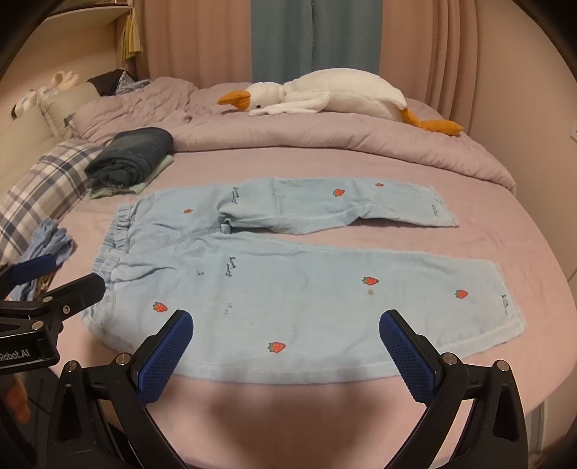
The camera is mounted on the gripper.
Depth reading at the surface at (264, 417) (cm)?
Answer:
13.4 cm.
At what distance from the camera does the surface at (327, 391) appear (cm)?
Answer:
14.9 cm.
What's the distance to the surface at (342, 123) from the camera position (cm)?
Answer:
47.1 cm.
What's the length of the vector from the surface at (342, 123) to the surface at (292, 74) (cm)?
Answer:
73.0 cm.
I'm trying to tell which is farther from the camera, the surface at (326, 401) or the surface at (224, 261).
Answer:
The surface at (224, 261).
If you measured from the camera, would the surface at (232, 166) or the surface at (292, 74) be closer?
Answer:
The surface at (232, 166).
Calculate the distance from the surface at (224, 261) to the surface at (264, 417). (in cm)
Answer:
17.2 cm.
